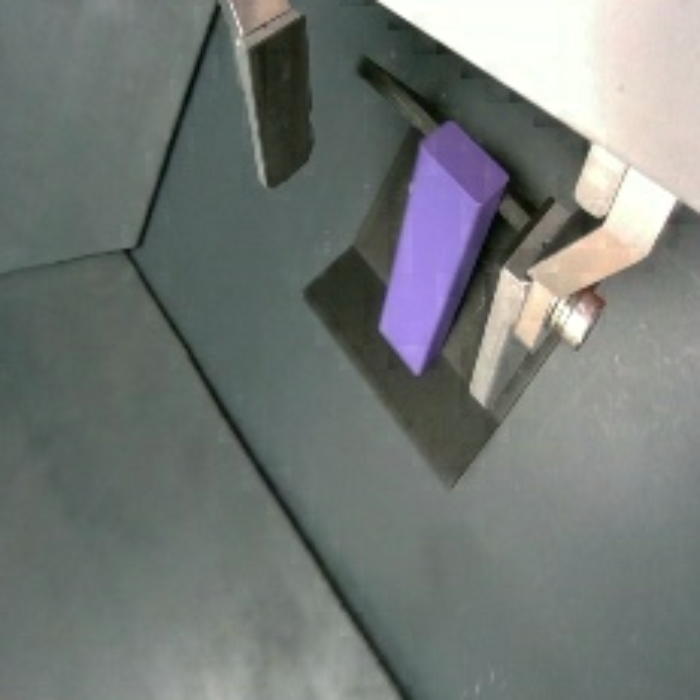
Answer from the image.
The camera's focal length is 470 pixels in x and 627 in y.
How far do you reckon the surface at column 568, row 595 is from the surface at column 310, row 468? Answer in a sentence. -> A string stretched from the surface at column 568, row 595 to the surface at column 310, row 468 would measure 17.3 cm.
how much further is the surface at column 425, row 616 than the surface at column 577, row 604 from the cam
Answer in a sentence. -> Behind the surface at column 577, row 604, at a greater camera distance, sits the surface at column 425, row 616, by 5.0 cm.
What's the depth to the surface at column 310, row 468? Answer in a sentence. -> The distance from the camera to the surface at column 310, row 468 is 34.0 cm.
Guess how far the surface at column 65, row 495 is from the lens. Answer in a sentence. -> Looking through the camera, the surface at column 65, row 495 is about 35.0 cm away.
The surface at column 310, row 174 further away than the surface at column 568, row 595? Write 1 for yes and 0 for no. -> 1
